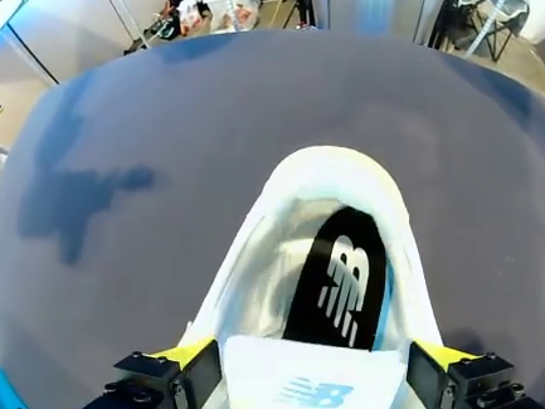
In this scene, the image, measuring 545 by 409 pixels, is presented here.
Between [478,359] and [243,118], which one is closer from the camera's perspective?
[478,359]

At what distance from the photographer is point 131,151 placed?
28.1 centimetres

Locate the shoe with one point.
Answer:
(256, 262)

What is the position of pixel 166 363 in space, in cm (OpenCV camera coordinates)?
(-3.6, 4.9, 7.0)

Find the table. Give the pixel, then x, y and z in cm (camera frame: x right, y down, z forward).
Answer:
(519, 213), at (22.7, -0.2, 17.0)

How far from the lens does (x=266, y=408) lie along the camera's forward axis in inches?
3.31

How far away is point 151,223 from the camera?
235 millimetres

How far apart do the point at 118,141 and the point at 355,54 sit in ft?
1.010

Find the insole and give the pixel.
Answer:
(342, 281)

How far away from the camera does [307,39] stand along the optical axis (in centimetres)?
30.3

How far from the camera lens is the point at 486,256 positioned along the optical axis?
164 millimetres

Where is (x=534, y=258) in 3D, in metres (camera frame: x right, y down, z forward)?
(0.235, 0.040, 0.150)

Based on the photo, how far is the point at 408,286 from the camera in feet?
0.306

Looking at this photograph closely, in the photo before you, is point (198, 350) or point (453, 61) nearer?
point (198, 350)

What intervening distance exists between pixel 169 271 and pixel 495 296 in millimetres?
277

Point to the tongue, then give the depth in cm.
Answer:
(311, 394), 7.8 cm

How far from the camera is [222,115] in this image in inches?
10.62

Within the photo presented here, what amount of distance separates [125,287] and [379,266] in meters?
0.221

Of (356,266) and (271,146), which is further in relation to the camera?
(271,146)

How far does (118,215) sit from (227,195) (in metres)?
0.127

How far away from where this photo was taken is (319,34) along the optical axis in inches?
12.03
